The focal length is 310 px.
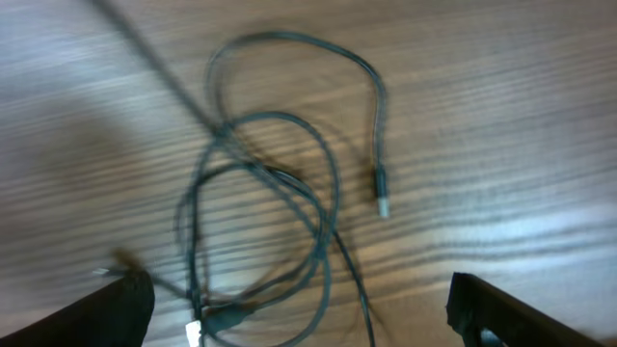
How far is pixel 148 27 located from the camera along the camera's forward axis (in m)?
0.182

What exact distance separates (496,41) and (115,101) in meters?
0.234

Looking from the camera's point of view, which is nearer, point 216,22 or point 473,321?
point 473,321

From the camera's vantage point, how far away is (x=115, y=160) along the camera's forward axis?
0.200 m

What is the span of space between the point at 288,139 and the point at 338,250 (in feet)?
0.271

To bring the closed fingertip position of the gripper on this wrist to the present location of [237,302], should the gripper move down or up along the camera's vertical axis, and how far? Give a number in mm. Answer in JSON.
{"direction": "down", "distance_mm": 58}

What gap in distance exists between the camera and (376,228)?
0.689 feet

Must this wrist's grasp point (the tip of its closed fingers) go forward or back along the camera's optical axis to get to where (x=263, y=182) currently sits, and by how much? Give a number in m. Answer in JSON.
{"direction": "forward", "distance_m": 0.108}

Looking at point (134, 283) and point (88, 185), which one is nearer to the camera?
point (134, 283)

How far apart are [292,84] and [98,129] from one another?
0.411 feet

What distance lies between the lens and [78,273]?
21.8 centimetres

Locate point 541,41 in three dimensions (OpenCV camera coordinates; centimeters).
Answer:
(14.0, -7.8, 18.4)

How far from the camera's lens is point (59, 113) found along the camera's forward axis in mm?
193

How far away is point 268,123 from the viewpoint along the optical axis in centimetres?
19.5

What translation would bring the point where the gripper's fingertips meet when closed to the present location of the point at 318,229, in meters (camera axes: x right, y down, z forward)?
(0.009, 0.004, 0.115)

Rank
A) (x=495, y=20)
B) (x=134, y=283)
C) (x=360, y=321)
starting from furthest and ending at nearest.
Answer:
(x=360, y=321)
(x=495, y=20)
(x=134, y=283)

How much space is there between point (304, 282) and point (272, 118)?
0.115 meters

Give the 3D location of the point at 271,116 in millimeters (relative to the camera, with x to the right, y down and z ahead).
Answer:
(-21, -35, 193)

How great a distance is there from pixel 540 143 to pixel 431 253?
0.325 ft

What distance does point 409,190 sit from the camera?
8.03 inches

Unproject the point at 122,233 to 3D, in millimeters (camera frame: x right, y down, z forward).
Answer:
(-124, 42, 211)

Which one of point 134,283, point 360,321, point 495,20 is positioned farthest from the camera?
point 360,321

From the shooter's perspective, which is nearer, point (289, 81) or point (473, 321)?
point (473, 321)

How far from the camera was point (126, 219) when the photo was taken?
20.9cm

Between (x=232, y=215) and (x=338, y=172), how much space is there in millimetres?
76

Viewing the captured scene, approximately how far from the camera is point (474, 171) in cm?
20.1

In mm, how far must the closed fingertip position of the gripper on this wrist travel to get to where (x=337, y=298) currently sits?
140
